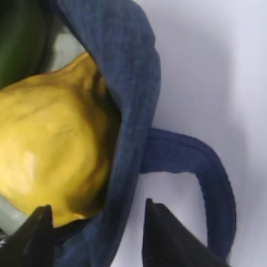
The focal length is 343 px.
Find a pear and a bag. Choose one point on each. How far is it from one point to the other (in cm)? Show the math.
Pear: pixel (40, 150), depth ≈ 12.8 cm
Bag: pixel (131, 105), depth ≈ 12.1 cm
Offset across the image ≈ 3.7 cm
Depth offset = 12.8 - 12.1 = 0.7 cm
Straight-line distance = √(offset across the image² + depth offset²) = √(3.7² + 0.7²) = 3.8 cm
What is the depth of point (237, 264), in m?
0.192
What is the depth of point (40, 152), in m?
0.128
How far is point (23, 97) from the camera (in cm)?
13.8
